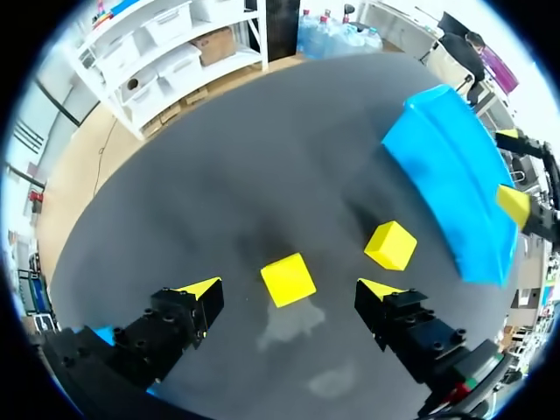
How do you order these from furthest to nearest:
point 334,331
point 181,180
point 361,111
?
point 361,111, point 181,180, point 334,331

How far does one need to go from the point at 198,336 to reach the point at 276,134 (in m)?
0.183

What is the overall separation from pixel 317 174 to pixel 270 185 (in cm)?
4.5

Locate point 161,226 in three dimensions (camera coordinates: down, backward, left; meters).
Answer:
(0.012, -0.152, 0.127)

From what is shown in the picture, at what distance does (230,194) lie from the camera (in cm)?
16.3

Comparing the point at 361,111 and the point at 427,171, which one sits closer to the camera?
the point at 427,171

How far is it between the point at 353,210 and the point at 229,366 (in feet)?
0.641

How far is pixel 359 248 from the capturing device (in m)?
0.158

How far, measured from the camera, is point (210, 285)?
0.291ft

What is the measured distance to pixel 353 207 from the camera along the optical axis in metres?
0.166

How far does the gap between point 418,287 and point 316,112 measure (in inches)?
8.98

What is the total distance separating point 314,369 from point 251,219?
0.160 m

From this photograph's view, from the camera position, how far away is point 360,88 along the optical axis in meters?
0.207

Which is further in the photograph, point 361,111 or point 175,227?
point 361,111

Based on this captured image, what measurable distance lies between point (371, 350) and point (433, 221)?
15.9cm

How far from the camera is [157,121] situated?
3.089 feet

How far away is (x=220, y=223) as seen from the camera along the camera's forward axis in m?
0.157

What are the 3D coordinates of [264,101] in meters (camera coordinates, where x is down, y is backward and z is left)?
(-0.135, -0.189, 0.029)

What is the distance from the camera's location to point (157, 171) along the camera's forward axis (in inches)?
6.45

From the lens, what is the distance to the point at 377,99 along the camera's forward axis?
8.07 inches

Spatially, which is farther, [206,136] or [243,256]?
[206,136]

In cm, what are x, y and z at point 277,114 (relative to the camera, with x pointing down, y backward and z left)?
(-11.2, -18.5, 1.2)

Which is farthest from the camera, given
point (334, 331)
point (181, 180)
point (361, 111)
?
point (361, 111)
